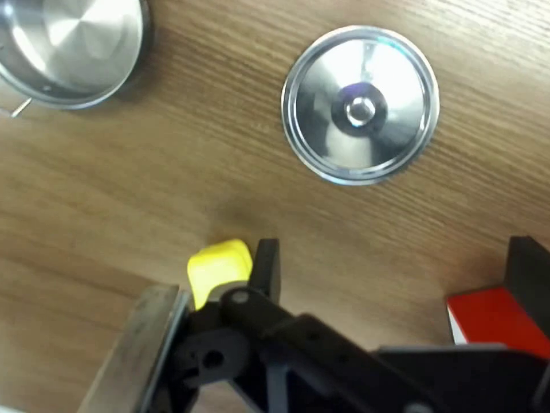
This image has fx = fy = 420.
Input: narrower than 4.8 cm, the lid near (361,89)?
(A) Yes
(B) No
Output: (B)
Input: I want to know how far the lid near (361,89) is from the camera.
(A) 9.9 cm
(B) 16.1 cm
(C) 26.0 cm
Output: (C)
